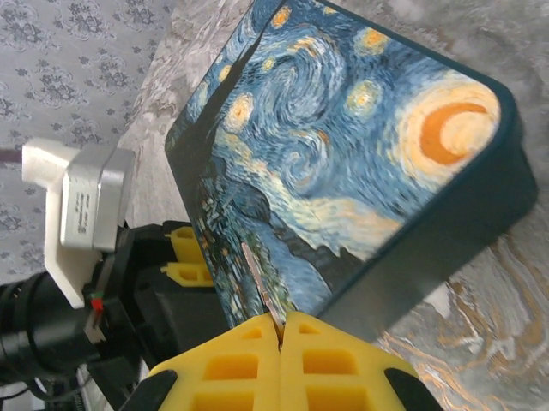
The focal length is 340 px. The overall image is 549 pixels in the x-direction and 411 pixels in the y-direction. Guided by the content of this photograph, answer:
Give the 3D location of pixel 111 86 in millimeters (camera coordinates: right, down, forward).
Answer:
(-276, -199, 558)

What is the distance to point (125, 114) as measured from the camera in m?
0.585

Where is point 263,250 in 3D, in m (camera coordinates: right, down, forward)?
(-0.005, 0.018, 0.136)

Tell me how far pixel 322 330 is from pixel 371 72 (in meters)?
0.093

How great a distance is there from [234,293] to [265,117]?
0.268 ft

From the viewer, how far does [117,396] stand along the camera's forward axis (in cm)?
15.7

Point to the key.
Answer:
[259, 287]

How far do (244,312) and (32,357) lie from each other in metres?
0.113

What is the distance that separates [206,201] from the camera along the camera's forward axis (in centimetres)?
17.5

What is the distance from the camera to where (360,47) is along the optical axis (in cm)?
12.9

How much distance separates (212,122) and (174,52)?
0.341 m

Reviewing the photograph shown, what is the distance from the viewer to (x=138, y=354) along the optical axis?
6.34 inches

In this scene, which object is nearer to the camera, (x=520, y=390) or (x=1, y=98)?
(x=520, y=390)

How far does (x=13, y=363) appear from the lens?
164mm

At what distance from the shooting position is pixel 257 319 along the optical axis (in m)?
0.087

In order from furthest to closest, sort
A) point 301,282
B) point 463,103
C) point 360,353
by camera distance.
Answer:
point 301,282 → point 463,103 → point 360,353

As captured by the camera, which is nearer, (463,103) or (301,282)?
(463,103)

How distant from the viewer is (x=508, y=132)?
0.089 m
